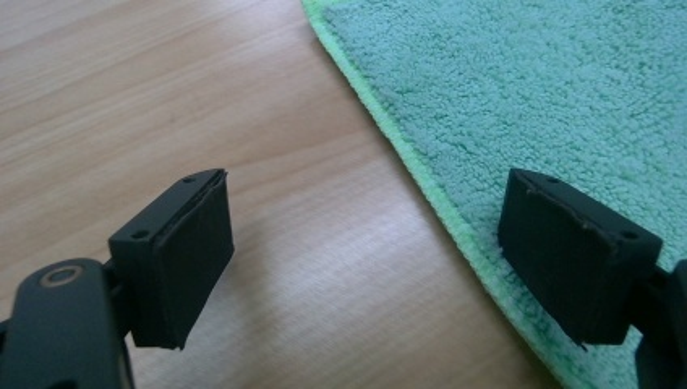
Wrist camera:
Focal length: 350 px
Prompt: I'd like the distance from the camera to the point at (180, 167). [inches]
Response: 4.7 inches

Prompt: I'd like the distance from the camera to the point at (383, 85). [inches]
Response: 4.6 inches

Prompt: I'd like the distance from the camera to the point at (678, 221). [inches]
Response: 3.6 inches

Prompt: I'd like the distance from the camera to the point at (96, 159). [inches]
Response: 4.8 inches

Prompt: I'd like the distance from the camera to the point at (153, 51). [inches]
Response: 5.6 inches

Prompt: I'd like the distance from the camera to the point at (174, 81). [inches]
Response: 5.3 inches

